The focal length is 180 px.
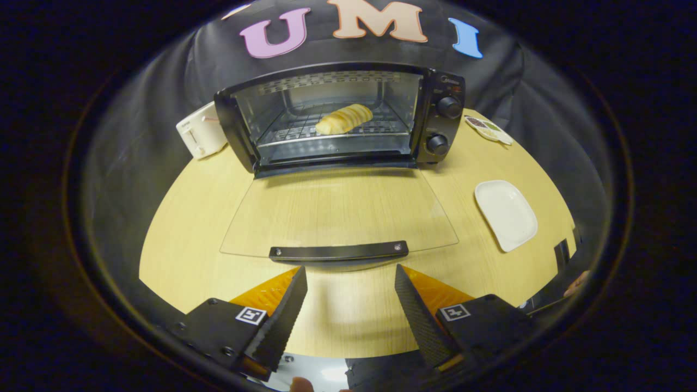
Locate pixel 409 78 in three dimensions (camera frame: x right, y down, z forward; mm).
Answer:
(75, -192, 173)

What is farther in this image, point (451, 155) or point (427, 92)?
point (451, 155)

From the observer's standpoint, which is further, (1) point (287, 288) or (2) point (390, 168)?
(2) point (390, 168)

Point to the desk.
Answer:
(185, 228)

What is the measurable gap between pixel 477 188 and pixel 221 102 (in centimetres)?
41.6

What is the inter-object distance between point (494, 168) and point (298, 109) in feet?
1.626

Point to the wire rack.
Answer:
[297,130]

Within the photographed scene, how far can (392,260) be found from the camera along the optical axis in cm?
19.6

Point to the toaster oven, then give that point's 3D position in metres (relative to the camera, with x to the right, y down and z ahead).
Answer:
(435, 109), at (0.107, -0.139, 0.181)

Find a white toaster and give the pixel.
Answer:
(200,132)

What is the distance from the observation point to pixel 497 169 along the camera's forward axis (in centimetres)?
30.4

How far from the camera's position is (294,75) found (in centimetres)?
14.3

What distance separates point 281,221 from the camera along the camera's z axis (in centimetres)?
23.3

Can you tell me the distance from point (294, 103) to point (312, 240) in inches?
15.01

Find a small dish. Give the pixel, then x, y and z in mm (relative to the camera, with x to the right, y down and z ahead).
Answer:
(488, 129), at (445, -276, 408)

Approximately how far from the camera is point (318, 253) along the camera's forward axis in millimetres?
165

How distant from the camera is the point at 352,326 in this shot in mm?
149

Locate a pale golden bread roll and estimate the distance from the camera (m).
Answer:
(344, 118), 0.217 m

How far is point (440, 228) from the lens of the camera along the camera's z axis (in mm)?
219

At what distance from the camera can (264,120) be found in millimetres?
255

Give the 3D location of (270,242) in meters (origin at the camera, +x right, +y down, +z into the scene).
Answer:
(-0.109, 0.059, 0.214)

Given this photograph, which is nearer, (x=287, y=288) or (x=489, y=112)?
(x=287, y=288)

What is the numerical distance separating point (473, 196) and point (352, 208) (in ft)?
0.683
